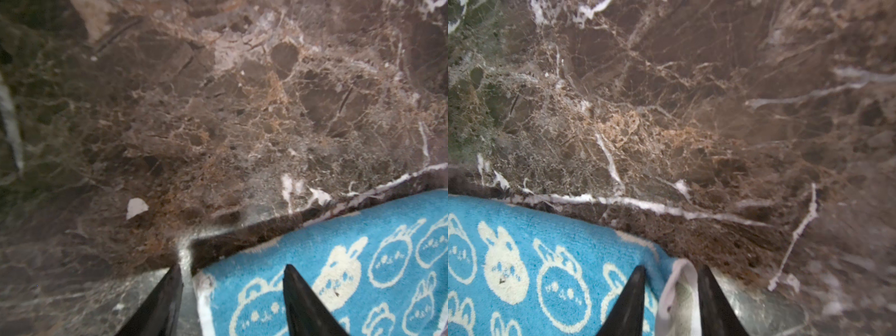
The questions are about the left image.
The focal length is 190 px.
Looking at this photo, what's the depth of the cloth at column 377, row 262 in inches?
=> The distance between the lens and the cloth at column 377, row 262 is 6 in.
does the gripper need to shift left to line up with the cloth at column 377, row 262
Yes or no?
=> no
